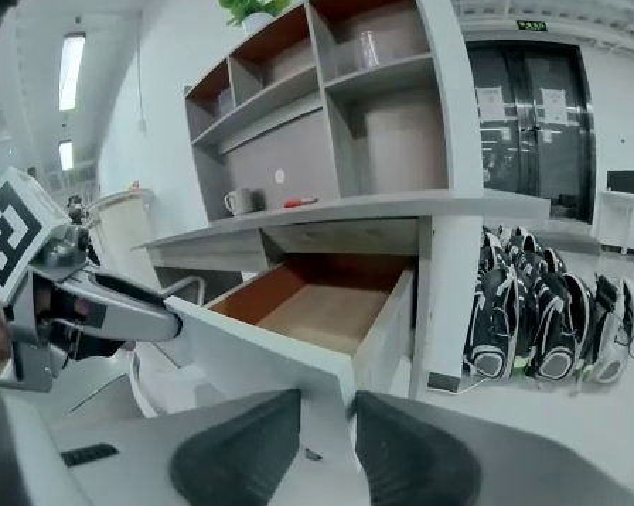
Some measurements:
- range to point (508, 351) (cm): 53.2
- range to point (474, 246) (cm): 48.6
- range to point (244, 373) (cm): 12.4
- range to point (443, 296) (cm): 57.0
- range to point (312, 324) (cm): 25.0
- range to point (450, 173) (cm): 38.4
